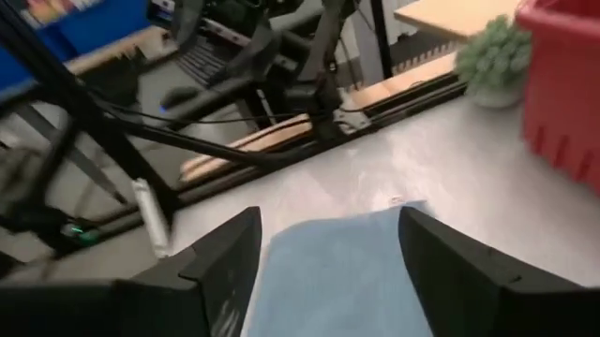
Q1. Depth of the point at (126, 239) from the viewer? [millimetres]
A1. Around 634 millimetres

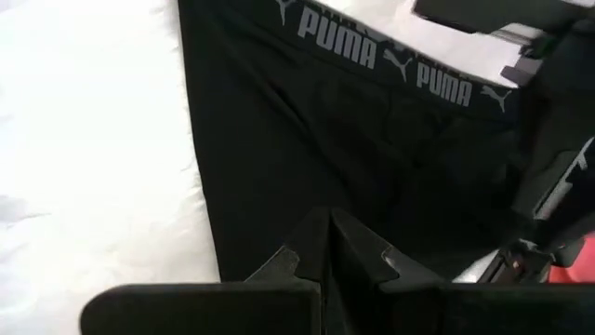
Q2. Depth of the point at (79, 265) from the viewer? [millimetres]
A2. Around 181 millimetres

